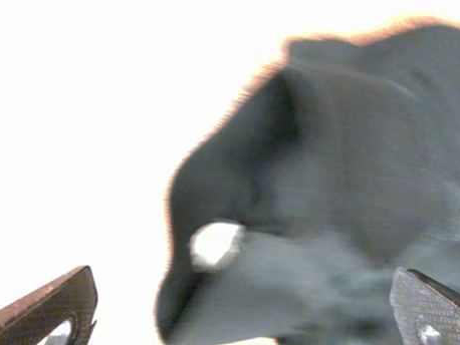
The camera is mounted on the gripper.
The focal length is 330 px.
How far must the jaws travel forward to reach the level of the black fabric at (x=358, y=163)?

0.126 m from the fingertips.

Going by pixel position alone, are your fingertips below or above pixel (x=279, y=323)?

The fingertips appear above pixel (x=279, y=323) in the picture.

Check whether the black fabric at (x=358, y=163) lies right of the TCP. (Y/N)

Y

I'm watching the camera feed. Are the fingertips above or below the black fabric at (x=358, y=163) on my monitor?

The fingertips appear below the black fabric at (x=358, y=163) in the 2D image.

